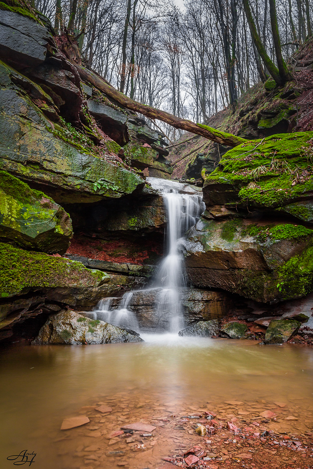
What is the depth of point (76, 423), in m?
1.88
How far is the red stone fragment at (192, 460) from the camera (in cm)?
142.6
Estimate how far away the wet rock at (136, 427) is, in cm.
181.0
